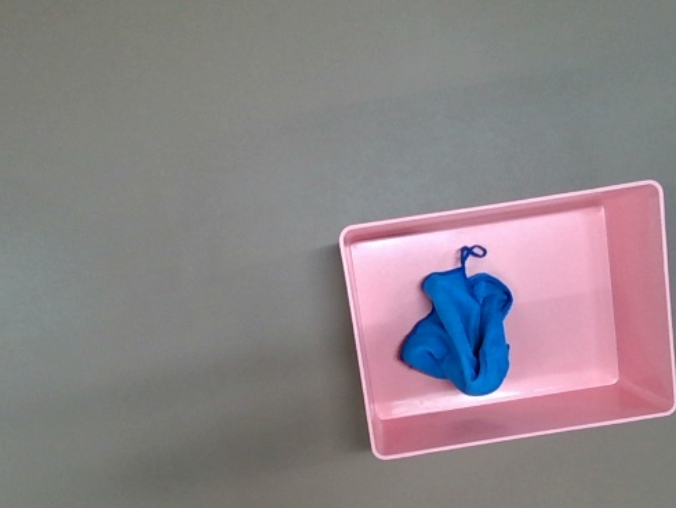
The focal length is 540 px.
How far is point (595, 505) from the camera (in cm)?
66.5
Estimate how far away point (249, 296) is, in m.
0.625
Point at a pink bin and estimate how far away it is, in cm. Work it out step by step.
Location: (578, 257)
Endpoints: (356, 344), (669, 296)
Apparent size = sqrt((669 - 356)**2 + (344 - 296)**2) = 317 px
Real size ~ 33.4 cm
Depth = focal length * real size / apparent size = 540 * 33.4 / 317 = 56.9 cm
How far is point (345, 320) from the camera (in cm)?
63.0
